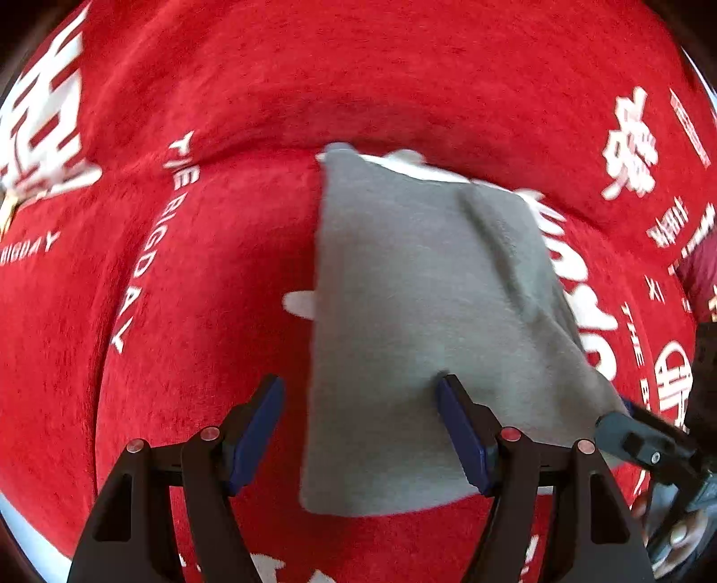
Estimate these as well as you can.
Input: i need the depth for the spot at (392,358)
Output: approximately 13.6 centimeters
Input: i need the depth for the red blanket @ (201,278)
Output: approximately 20.3 centimeters
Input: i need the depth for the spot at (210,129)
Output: approximately 20.2 centimeters
